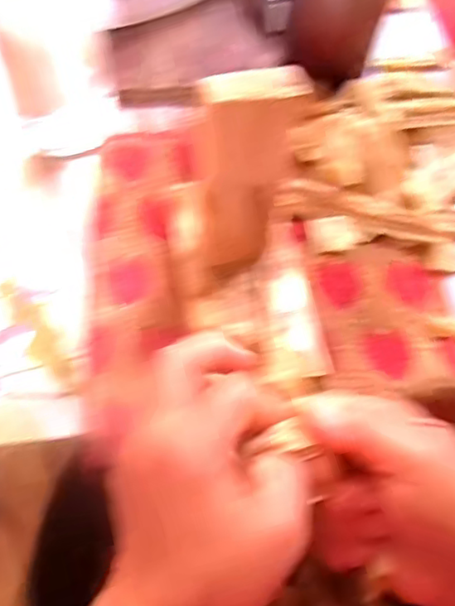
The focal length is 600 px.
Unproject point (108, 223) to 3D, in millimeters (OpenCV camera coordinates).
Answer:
(-80, -52, 407)

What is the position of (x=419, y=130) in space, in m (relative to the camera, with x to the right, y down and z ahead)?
(0.134, -0.120, 0.450)

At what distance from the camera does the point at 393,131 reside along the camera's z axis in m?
0.431

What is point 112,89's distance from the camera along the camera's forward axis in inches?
17.38

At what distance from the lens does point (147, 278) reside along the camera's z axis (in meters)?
0.383

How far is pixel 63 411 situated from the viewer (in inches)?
13.67

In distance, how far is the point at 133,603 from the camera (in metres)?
0.228

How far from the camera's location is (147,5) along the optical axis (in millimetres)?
469

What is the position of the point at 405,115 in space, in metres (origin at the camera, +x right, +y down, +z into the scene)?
(0.122, -0.128, 0.441)

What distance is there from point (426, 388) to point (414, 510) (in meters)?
0.135

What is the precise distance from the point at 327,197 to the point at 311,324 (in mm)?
98

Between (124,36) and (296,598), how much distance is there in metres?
0.482

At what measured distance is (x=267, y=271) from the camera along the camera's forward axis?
1.237ft

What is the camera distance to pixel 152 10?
475mm

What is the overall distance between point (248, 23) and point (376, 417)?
14.05 inches

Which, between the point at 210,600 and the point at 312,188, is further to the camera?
the point at 312,188

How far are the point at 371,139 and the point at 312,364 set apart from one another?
0.167m

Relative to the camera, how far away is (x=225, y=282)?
0.374 metres

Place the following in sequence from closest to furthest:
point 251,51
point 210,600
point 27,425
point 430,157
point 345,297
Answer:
point 210,600
point 27,425
point 345,297
point 430,157
point 251,51

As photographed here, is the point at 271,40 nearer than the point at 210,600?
No

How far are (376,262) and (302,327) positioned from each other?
77mm

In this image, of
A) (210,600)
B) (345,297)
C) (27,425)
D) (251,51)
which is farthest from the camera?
(251,51)

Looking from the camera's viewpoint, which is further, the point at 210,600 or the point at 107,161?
the point at 107,161
